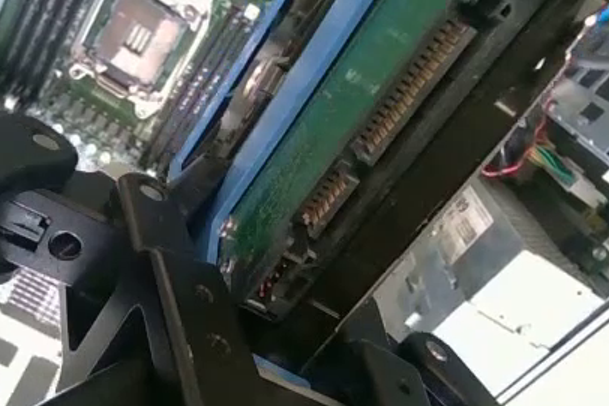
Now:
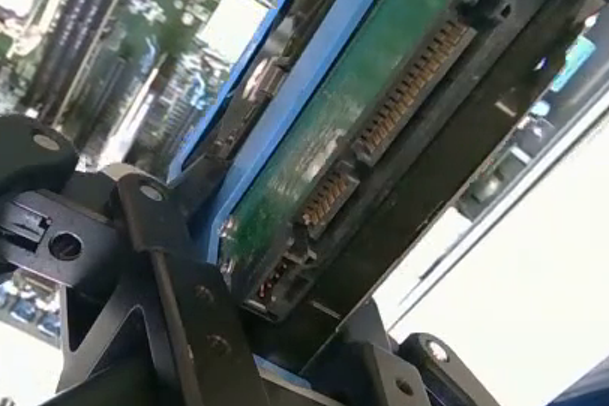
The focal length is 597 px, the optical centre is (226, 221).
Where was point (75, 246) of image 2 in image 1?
on the gripper
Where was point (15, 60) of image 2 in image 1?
[134, 123]
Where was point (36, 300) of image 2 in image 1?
hidden
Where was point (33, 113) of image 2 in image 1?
[149, 172]
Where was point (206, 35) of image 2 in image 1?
hidden
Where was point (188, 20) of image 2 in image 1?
hidden
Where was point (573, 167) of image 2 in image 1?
out of view
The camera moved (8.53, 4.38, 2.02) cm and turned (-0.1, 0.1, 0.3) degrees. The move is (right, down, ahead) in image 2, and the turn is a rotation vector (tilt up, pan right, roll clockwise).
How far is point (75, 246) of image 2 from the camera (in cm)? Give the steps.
In image 1: it moves with the camera, so can't triangulate
Depth by eye ≈ 11.1 cm
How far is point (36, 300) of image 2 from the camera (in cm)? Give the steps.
In image 1: hidden, so can't triangulate
Depth by eye ≈ 55.9 cm
